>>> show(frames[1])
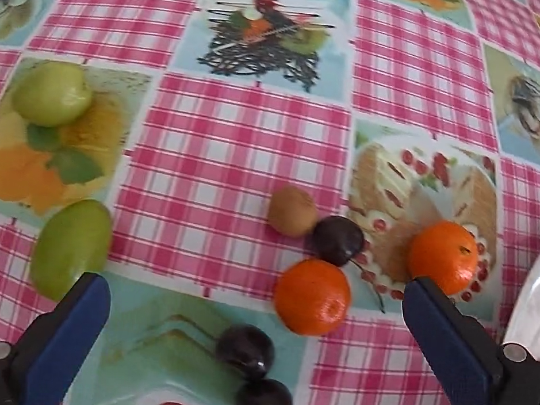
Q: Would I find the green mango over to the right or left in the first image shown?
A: left
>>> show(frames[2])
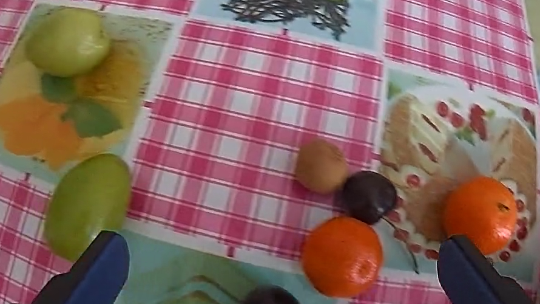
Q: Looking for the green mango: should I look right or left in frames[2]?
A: left
